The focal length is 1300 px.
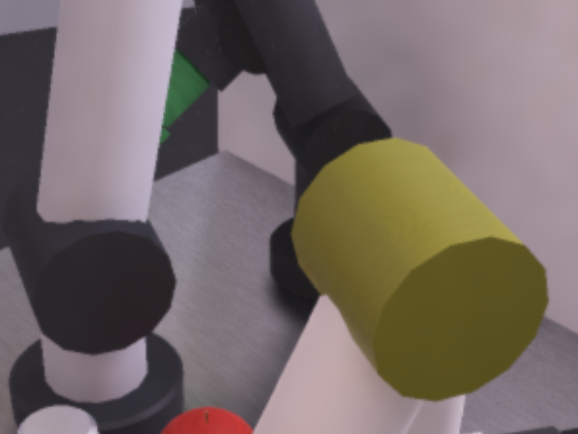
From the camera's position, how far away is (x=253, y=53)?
110.8cm

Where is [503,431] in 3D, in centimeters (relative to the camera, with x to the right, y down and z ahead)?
(17.6, 17.6, 106.7)

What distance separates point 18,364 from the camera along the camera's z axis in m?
1.074

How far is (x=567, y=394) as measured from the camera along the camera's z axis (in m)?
1.109

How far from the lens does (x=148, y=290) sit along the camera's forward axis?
0.975m

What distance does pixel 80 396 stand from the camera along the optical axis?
103.2 cm

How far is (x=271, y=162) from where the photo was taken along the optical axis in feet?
4.644

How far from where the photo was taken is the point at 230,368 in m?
1.131

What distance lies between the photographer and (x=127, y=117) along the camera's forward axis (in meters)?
0.915

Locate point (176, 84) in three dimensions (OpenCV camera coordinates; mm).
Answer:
(-97, -113, 1119)

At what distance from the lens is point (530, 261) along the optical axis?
2.116ft
